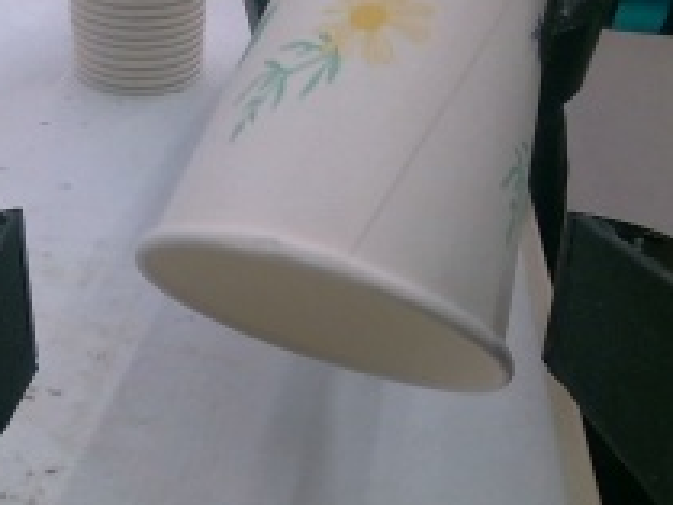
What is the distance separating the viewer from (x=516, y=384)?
24.3 centimetres

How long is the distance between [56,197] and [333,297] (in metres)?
0.215

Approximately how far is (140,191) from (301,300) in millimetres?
204

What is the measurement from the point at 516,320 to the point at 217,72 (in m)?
0.223

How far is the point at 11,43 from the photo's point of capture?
0.390 metres

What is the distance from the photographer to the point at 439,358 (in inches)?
4.50

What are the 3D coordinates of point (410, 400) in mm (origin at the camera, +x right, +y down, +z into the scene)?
(23, 47, 230)

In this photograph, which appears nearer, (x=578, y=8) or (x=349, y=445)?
(x=578, y=8)

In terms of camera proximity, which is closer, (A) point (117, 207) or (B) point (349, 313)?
(B) point (349, 313)

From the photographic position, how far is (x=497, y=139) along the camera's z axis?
0.114 meters

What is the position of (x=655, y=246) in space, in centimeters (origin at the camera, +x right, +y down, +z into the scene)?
(4.0, -0.1, 9.7)

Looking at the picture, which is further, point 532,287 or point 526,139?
point 532,287

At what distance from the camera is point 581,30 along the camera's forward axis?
129mm

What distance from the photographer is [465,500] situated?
8.08 inches

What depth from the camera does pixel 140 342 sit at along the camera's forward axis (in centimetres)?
22.8

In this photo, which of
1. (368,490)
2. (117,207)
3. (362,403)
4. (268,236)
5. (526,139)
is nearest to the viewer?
(268,236)

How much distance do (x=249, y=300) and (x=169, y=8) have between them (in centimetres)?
26.3

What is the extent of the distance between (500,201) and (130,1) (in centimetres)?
27.2

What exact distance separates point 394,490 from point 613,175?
1389mm

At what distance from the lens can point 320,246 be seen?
3.80 inches

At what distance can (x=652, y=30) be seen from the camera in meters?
0.141

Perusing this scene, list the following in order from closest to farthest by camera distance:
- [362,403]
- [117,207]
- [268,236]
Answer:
[268,236]
[362,403]
[117,207]

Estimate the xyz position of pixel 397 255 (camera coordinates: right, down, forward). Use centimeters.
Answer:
(0.8, 0.0, 9.9)
